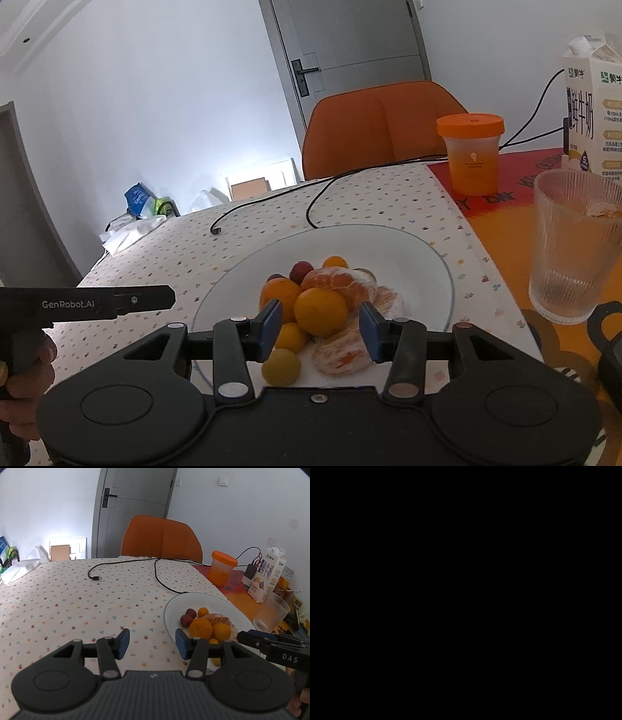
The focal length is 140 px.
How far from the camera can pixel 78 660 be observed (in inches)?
2.68

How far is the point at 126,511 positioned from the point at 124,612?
1538mm

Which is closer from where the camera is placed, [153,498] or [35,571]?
[35,571]

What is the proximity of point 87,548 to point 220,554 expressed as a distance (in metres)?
1.513

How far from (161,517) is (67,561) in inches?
59.97

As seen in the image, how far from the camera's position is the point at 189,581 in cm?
45.7

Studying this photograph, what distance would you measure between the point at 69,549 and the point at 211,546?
1.461 metres

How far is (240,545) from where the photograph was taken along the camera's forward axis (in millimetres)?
804

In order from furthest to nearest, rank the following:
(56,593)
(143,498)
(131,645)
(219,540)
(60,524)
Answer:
(143,498) > (60,524) > (219,540) > (56,593) > (131,645)

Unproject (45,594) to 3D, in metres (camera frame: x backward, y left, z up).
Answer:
(-0.271, 0.255, 0.006)

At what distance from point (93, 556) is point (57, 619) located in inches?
61.20

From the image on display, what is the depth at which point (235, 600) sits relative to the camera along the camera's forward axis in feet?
1.400

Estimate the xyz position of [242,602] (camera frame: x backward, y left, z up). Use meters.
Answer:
(-0.424, -0.302, -0.019)

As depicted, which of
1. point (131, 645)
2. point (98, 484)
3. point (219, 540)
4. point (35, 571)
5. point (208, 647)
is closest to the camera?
point (208, 647)

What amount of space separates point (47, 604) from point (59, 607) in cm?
3.6

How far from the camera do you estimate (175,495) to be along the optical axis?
1.389m

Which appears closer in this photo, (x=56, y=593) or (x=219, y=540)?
(x=56, y=593)

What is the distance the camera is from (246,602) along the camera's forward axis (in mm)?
435

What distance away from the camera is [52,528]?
3.862 feet

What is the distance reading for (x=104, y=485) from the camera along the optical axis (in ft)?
3.706

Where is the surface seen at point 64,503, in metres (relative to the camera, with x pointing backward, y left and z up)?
(-1.074, 0.959, 1.007)

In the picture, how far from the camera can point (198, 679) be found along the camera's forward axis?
5.6 centimetres

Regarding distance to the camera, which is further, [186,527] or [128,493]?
[128,493]
